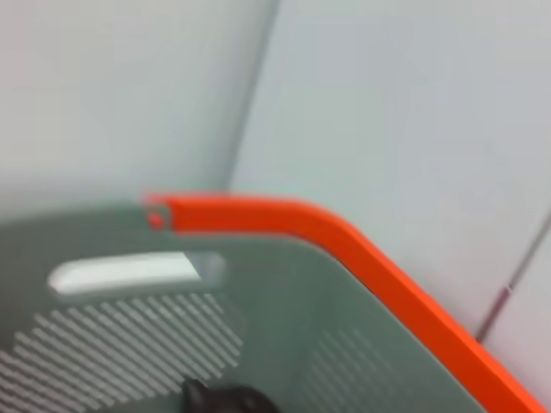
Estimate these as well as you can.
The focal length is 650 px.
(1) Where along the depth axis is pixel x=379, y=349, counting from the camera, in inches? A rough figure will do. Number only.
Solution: 16
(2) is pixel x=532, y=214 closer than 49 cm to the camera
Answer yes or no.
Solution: yes
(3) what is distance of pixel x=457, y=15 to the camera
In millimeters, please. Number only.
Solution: 422
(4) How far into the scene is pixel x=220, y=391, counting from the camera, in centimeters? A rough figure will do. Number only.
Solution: 48
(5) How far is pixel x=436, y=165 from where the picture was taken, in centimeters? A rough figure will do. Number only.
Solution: 44
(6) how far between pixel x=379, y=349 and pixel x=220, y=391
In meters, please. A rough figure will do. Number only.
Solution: 0.13
